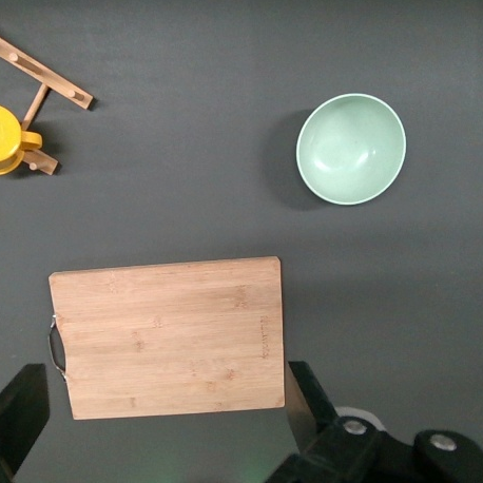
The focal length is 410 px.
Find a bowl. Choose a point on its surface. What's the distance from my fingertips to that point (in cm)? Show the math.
Where the fingertips would meet: at (168, 388), depth: about 16.4 cm
Bowl: at (351, 146), depth: about 54.2 cm
Ahead = object depth - fingertip depth = 54.2 - 16.4 = 37.8 cm
Right of the fingertips: about 22.0 cm
Down from the fingertips: about -18.0 cm
Straight-line distance = sqrt(ahead^2 + right^2 + down^2) = sqrt(37.8^2 + 22.0^2 + (-18.0)^2) = 47.3 cm
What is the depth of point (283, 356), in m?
0.609
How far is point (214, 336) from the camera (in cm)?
60.1
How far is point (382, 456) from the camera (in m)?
0.099
